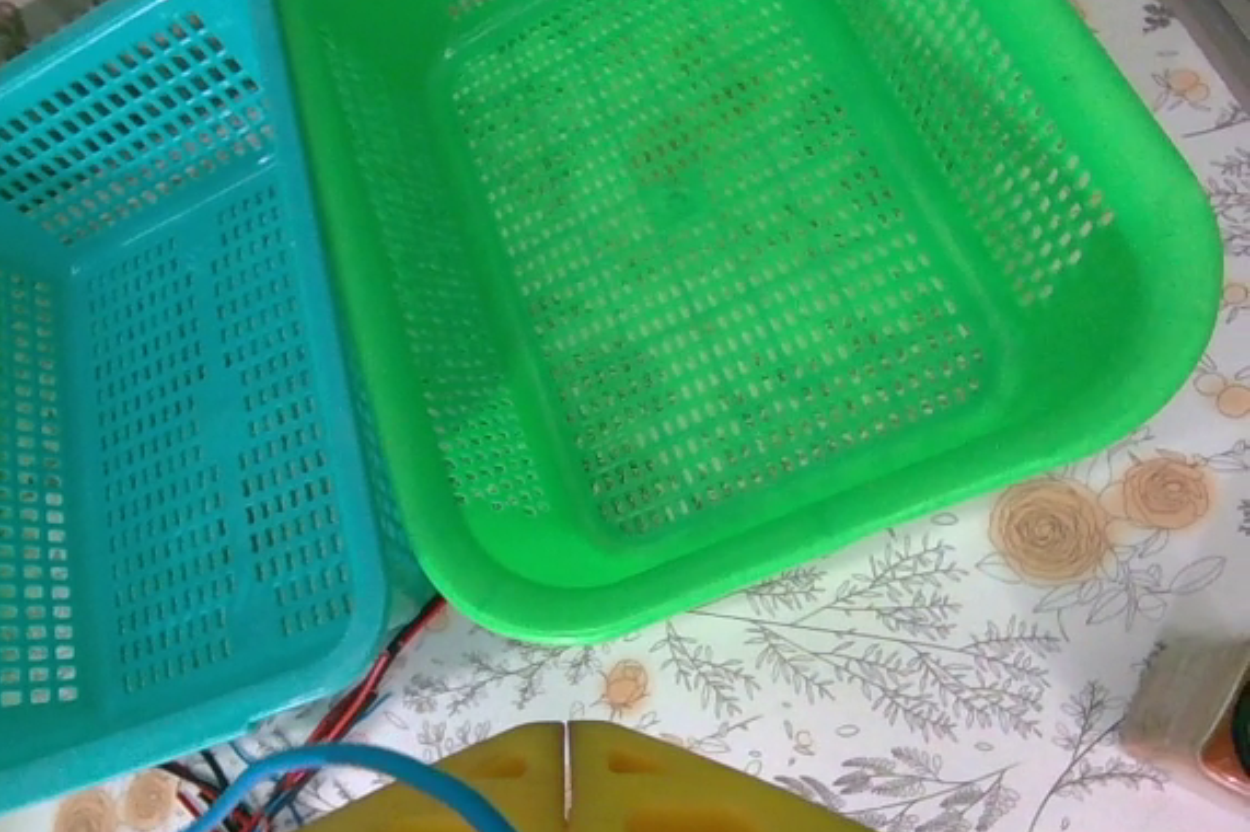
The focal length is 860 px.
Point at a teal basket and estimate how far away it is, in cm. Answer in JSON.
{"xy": [123, 528], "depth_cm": 46.2}
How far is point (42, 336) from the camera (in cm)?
49.6
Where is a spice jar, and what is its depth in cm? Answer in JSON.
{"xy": [1189, 712], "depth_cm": 24.0}
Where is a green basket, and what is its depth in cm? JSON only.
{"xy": [760, 237], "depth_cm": 38.4}
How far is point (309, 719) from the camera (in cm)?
40.1
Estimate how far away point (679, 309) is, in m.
0.388
